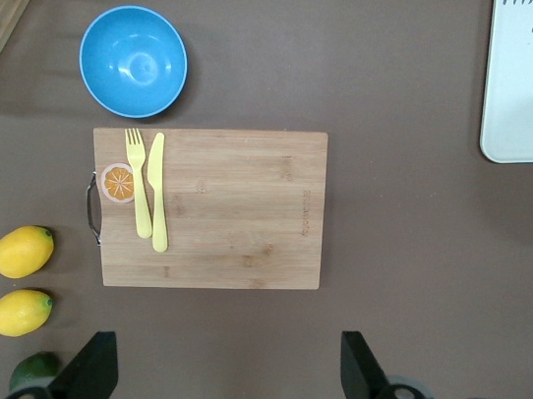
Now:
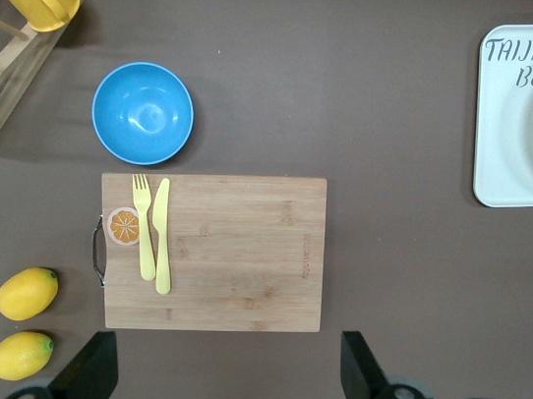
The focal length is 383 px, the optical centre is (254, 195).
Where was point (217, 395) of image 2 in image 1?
[217, 351]
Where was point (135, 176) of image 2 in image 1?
[128, 130]
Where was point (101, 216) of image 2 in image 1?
[95, 173]
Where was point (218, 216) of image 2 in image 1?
[215, 172]
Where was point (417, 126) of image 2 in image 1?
[424, 76]
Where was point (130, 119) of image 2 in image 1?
[120, 69]
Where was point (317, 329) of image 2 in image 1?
[316, 287]
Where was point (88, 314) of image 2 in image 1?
[85, 273]
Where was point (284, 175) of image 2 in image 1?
[283, 129]
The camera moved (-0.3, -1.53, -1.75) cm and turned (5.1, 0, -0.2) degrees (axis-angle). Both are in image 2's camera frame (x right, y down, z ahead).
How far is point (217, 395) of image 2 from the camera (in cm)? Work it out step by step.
In image 1: (217, 351)
Lens distortion: small
With the camera's turn undone = (217, 351) rotated by (-5.1, 0, 0.2) degrees = (215, 392)
Parallax in y = 392 − 395 = -3 px, too small to triangulate
Depth by eye ≈ 60.9 cm
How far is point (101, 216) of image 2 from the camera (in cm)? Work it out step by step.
In image 1: (95, 173)
Lens distortion: small
With the camera's turn undone = (95, 173) rotated by (-5.1, 0, 0.2) degrees = (95, 207)
Parallax in y = 207 − 216 = -9 px, too small to triangulate
Depth by eye ≈ 56.5 cm
